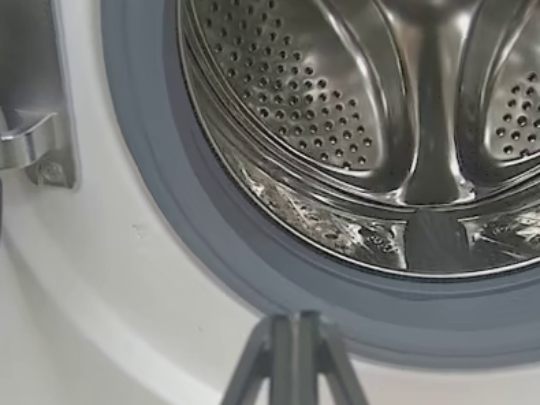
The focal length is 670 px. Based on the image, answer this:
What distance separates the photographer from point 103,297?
0.41m

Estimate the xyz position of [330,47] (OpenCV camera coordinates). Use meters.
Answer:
(0.058, -0.149, 0.689)

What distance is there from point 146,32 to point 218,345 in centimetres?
18.7

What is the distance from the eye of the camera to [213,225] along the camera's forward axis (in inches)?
14.82

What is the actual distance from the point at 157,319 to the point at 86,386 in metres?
0.06

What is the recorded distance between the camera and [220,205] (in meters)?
0.38

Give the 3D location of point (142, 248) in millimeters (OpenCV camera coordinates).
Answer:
(-72, 27, 391)

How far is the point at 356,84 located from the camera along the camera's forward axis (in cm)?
70.3

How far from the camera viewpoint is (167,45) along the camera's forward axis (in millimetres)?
342

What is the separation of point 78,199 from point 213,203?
0.246ft

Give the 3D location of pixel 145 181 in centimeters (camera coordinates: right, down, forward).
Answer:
(-6.6, -1.0, 36.9)

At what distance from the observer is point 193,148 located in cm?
37.6

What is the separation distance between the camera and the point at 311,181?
29.39 inches

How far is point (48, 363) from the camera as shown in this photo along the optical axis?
1.360ft

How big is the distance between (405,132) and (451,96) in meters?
0.06

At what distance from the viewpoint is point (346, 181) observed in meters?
0.75

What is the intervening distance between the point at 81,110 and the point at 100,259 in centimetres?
8.9
